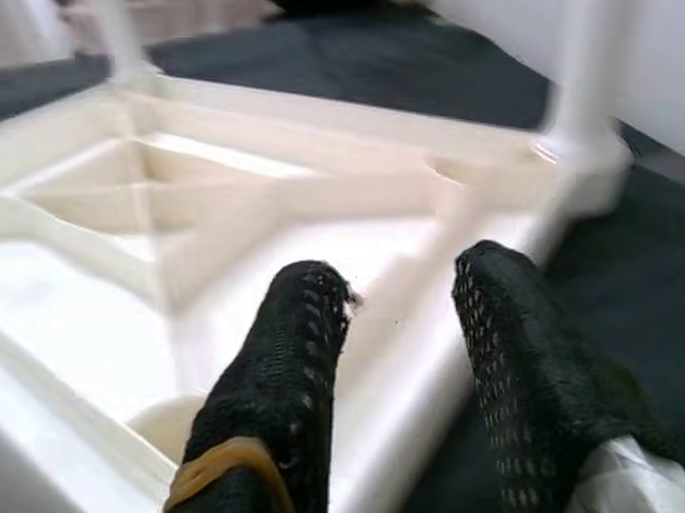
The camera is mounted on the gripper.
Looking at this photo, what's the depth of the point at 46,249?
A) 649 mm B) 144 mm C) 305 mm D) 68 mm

C)

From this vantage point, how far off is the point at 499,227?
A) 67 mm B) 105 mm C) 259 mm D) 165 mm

C)

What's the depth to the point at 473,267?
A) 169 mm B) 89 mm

B)

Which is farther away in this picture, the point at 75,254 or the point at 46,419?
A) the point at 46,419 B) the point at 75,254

B)

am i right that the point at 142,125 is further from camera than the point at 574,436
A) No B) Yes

B)

